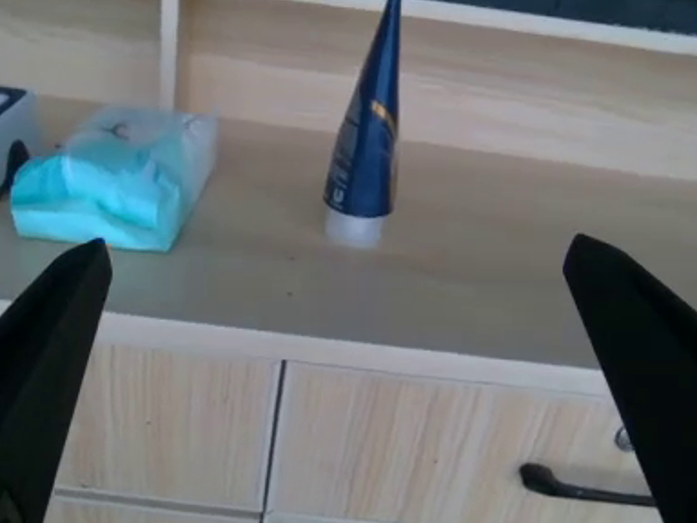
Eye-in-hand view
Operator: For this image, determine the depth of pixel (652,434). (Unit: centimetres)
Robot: About 9.5 cm.
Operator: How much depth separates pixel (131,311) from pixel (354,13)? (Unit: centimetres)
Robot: It's 35.4 cm farther away.
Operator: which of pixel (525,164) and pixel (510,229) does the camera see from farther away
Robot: My answer is pixel (525,164).
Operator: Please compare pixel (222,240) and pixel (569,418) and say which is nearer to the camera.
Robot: Pixel (569,418), by the look of it.
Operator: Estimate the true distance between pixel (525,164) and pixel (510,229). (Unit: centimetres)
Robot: 24.3 cm
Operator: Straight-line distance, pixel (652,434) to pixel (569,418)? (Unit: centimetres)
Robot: 28.3 cm or so.
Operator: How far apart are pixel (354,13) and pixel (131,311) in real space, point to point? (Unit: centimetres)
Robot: Somewhere around 48.9 cm.
